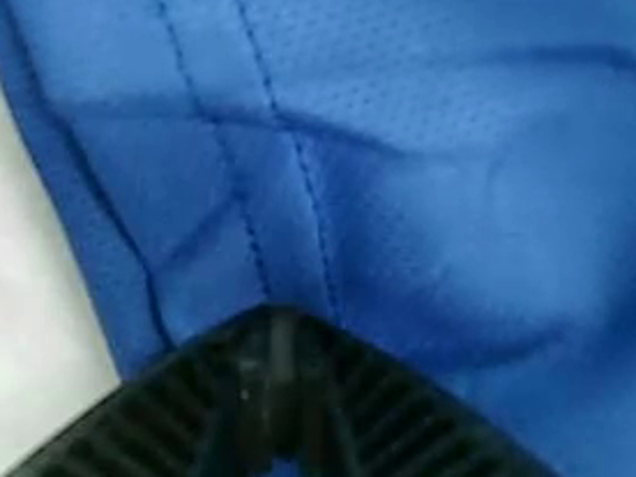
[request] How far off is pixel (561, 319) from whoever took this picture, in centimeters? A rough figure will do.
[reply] Looks like 12 cm.
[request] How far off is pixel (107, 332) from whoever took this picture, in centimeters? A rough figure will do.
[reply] Looks like 12 cm.
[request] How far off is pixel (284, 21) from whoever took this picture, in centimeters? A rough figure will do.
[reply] Looks like 11 cm.
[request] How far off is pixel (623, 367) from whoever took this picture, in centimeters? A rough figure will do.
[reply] Looks like 12 cm.
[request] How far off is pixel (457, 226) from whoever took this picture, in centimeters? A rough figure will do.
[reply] Looks like 11 cm.
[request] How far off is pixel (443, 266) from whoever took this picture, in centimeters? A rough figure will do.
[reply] Looks like 12 cm.
